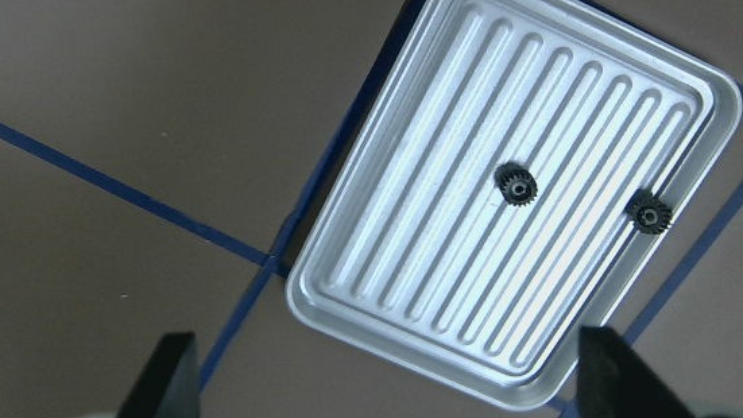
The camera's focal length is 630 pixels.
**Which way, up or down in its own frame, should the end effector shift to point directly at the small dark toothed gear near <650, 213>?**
Down

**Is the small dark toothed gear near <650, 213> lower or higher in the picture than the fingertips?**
Higher

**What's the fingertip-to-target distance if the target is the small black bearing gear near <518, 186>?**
25.6 centimetres

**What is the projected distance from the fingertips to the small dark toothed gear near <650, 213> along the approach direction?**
22.8 centimetres

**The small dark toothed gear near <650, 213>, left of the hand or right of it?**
Right

